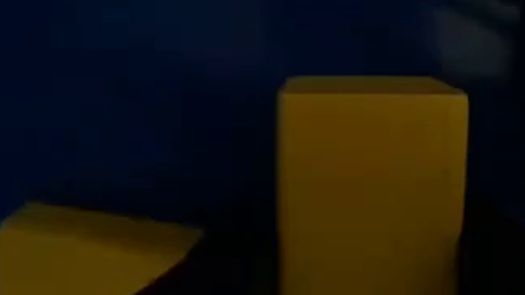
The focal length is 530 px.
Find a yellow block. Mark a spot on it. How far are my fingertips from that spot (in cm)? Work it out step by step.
Where the fingertips would meet: pixel (364, 204), depth ≈ 11.0 cm
Yellow block: pixel (370, 129), depth ≈ 8.3 cm
Ahead = object depth - fingertip depth = 8.3 - 11.0 = -2.7 cm
Right of the fingertips ≈ -0.1 cm
Down from the fingertips ≈ -1.6 cm
Total distance = √(ahead² + right² + down²) = √((-2.7)² + (-0.1)² + (-1.6)²) = 3.1 cm
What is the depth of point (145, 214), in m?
0.117
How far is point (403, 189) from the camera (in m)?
0.084
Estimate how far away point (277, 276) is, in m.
0.084
